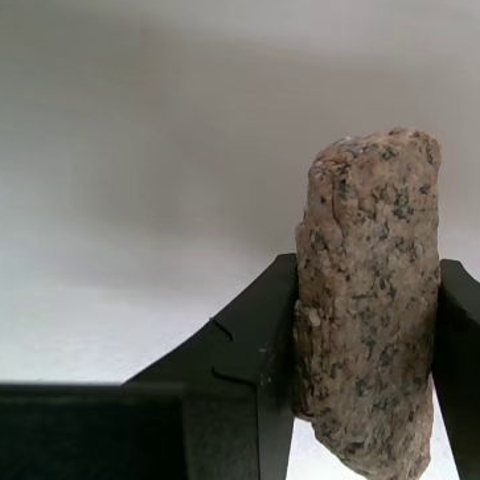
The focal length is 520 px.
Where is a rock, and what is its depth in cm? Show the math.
Location: (366, 236)
Edges: (362, 474), (371, 134)
Size in pixels = √((371 − 362)² + (474 − 134)²) = 340 px
Physical size ≈ 5.9 cm
Distance from the camera = focal length × physical size / size in pixels = 520 × 5.9 / 340 = 9.0 cm
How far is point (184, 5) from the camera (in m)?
0.146
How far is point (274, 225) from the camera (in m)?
0.144
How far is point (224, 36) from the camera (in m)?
0.147
